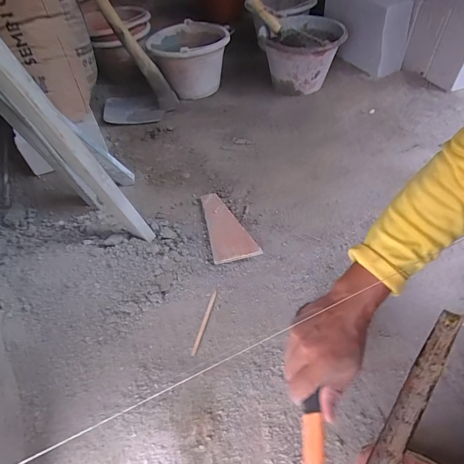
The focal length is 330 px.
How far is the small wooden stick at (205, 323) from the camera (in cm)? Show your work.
Edge pixels: (216, 290), (192, 356)
Physical size ≈ 12.2 cm
Size in pixels = sqrt((216 - 192)^2 + (356 - 290)^2) = 70 px
Distance from the camera = focal length * physical size / size in pixels = 330 * 12.2 / 70 = 57.5 cm
